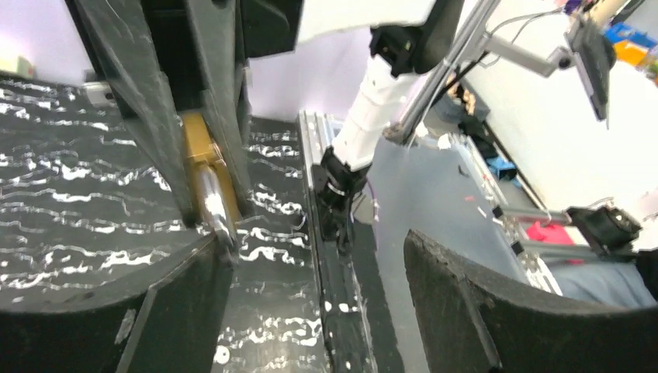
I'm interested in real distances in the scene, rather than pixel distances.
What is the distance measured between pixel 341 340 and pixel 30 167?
1.911ft

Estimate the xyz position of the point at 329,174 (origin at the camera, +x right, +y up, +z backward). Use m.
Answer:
(0.012, 0.028, -0.619)

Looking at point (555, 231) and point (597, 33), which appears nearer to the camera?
point (597, 33)

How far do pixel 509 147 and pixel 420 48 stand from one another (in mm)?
2619

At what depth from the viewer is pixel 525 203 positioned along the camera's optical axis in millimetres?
2372

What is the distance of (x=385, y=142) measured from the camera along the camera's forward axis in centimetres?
92.4

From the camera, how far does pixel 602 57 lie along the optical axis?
0.62m

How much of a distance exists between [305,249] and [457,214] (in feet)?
1.39

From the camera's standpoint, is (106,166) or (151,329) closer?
(151,329)

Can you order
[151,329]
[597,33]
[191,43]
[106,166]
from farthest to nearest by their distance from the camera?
1. [597,33]
2. [106,166]
3. [191,43]
4. [151,329]

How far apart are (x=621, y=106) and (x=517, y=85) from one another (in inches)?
29.46

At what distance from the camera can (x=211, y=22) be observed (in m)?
0.12

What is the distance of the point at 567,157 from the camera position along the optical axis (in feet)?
7.31

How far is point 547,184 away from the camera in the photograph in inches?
92.18

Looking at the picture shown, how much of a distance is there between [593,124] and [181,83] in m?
2.66

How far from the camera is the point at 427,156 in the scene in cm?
94.8

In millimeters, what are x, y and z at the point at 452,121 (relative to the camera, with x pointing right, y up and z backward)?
(1043, 546, -2687)

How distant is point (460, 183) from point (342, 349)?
0.58m

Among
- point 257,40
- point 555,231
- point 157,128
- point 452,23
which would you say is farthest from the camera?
point 555,231

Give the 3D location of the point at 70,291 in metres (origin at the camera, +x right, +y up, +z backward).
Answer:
(-0.345, -0.138, -0.453)

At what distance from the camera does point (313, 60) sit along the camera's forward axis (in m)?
0.77

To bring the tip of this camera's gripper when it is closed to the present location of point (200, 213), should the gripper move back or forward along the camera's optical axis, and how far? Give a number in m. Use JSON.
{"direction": "back", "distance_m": 0.029}

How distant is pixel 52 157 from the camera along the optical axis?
57.2 centimetres

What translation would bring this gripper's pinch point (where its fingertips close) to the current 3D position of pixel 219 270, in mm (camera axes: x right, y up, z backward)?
(-36, -12, 25)

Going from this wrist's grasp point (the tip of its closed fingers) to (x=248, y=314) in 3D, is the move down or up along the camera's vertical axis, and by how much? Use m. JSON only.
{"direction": "down", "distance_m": 0.172}

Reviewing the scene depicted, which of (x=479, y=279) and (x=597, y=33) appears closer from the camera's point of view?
(x=479, y=279)

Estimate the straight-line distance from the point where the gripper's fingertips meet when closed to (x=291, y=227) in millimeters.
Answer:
498
